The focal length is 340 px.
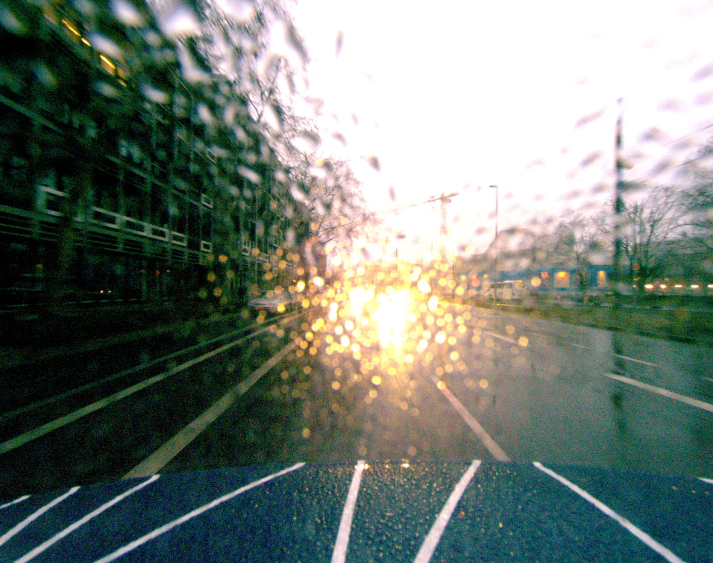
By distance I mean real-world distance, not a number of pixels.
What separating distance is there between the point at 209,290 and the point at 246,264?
410 cm

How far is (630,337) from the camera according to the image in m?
10.9

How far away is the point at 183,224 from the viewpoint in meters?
31.5

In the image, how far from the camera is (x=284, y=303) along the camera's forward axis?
2088 centimetres

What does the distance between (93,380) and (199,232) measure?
89.7 ft

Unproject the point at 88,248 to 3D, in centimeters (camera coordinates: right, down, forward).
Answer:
(-1292, -154, 1677)

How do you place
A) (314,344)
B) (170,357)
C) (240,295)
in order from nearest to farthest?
(170,357) → (314,344) → (240,295)

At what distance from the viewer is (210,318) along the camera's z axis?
1714 cm

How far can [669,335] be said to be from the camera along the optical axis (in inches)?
430

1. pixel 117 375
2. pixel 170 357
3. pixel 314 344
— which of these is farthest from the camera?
pixel 314 344

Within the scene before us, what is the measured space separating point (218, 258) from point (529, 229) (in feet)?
83.6

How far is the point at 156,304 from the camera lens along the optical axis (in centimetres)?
2441

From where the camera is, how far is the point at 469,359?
8.35 m

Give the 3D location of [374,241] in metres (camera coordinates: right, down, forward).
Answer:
(2.18, -4.81, 41.73)

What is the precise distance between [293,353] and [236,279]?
27141 mm

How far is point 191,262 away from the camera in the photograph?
27.2 metres

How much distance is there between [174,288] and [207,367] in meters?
27.3

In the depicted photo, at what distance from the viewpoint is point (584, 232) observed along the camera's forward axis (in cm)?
5108

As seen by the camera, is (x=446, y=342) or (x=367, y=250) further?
(x=367, y=250)

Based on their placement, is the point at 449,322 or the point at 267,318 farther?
the point at 267,318

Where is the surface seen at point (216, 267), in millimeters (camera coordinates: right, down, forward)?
(-12789, -1212, 31453)

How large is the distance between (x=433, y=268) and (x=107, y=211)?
1385 inches

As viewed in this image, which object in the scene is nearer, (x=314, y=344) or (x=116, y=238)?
(x=314, y=344)
